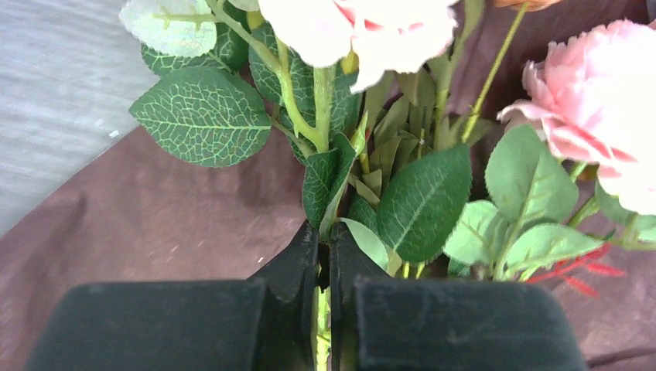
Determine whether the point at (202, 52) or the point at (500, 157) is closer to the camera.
point at (202, 52)

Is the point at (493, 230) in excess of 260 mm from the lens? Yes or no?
no

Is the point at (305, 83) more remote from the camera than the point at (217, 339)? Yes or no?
yes

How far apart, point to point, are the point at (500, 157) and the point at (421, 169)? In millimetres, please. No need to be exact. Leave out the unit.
34

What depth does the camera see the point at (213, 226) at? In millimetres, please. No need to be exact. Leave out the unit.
157

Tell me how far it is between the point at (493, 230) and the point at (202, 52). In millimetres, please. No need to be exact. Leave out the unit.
136

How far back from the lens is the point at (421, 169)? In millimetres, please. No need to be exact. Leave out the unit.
130

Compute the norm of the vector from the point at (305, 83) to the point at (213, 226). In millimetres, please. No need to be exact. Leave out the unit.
84

